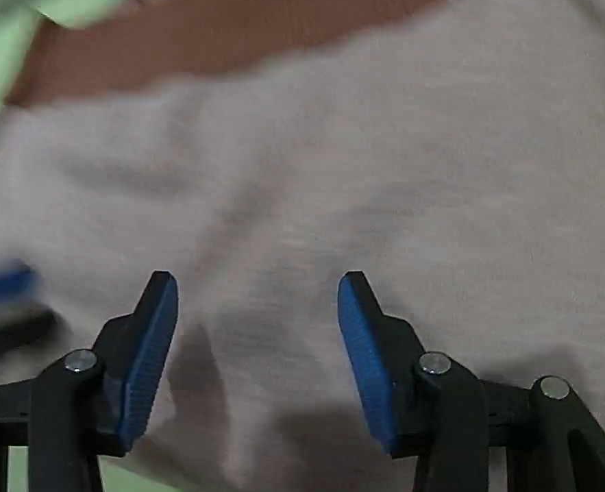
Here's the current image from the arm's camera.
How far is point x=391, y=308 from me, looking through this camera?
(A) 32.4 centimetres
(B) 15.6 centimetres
(B)
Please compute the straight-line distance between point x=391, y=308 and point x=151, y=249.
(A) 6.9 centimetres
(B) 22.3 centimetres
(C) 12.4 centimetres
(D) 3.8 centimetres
(C)
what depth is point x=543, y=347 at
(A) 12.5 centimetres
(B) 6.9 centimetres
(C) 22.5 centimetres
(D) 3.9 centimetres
(A)
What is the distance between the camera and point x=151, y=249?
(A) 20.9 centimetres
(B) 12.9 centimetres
(A)
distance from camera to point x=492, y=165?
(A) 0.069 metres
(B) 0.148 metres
(B)
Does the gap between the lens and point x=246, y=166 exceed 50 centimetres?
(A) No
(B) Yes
(A)
